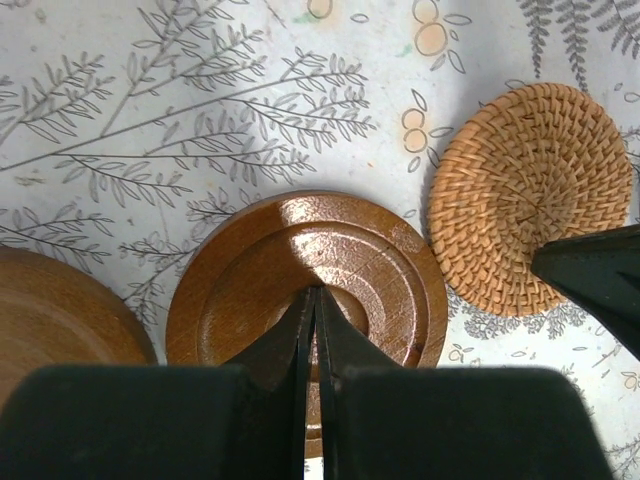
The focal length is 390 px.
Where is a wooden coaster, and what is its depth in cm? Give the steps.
Pixel: (292, 242)
Edges: (183, 277), (442, 280)
Span in the image = √((442 - 183)² + (280 - 277)²) = 259 px
Physical span ≈ 9.7 cm
Depth = focal length × physical span / span in the image = 390 × 9.7 / 259 = 14.6 cm
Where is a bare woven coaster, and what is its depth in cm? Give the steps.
Pixel: (534, 172)
Edges: (453, 287), (598, 106)
Span in the image = √((598 - 453)² + (287 - 106)²) = 232 px
Physical span ≈ 9.6 cm
Depth = focal length × physical span / span in the image = 390 × 9.6 / 232 = 16.1 cm
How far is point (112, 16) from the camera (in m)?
0.118
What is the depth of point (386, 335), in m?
0.158
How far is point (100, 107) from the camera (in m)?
0.123
